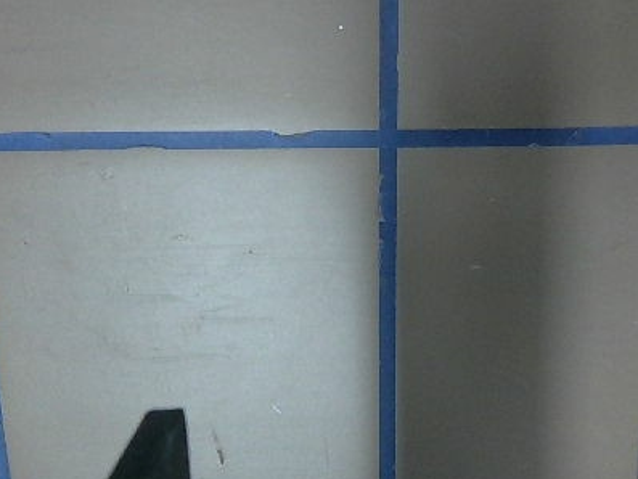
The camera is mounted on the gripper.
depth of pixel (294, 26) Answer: 404 millimeters
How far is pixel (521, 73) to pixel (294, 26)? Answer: 125 millimeters
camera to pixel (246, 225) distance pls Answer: 434 millimeters
